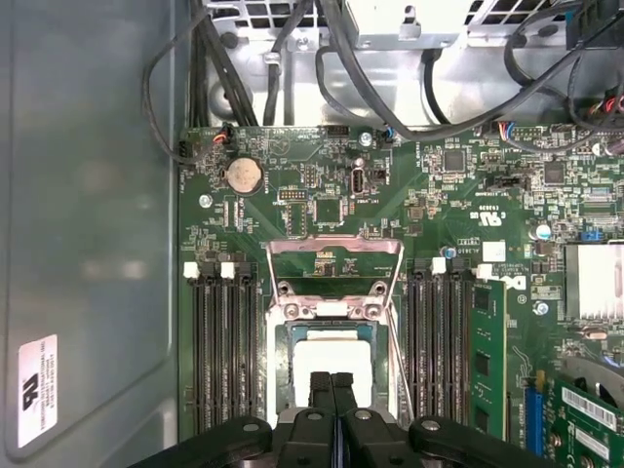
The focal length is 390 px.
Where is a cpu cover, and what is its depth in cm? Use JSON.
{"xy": [333, 247], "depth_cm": 22.5}
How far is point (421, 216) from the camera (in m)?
0.223
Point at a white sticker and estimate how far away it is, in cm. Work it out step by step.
Pixel: (38, 391)
Endpoints: (38, 340), (38, 436)
Size in pixels = 436 - 340 = 96 px
Real size: about 3.0 cm
Depth = focal length * real size / size in pixels = 390 * 3.0 / 96 = 12.2 cm
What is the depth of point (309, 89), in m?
0.243
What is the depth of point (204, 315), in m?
0.226
